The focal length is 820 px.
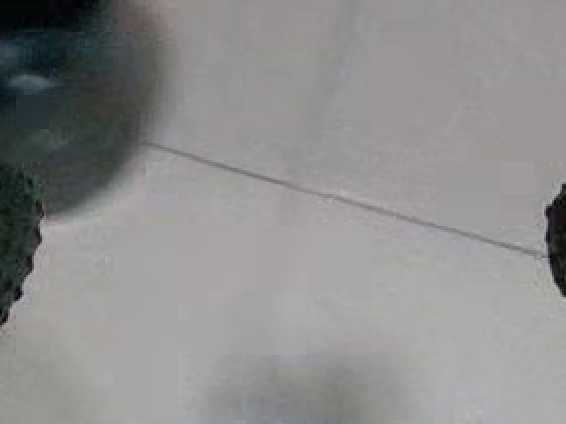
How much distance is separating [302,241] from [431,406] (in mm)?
172

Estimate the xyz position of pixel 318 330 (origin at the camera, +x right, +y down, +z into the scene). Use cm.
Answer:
(2.9, 9.9, 71.1)

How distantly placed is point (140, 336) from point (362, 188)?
23.4 cm

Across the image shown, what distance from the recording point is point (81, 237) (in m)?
0.741

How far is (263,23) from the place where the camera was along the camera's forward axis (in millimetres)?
791

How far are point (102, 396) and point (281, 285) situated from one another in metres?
0.178

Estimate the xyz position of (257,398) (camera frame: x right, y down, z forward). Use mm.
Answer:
(-22, 153, 698)

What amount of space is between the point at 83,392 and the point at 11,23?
1.144 ft

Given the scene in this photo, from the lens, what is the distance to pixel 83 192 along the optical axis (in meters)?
0.738

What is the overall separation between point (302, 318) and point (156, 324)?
0.125 m

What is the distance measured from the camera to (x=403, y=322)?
27.90 inches

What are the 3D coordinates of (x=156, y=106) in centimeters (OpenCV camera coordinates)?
(-12.1, -10.1, 77.1)

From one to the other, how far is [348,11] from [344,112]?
107mm

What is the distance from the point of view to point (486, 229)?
0.726 meters

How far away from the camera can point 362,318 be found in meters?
0.711

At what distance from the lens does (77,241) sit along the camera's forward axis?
739 mm

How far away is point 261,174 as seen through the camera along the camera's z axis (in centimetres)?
75.0

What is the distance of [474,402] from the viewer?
688 millimetres
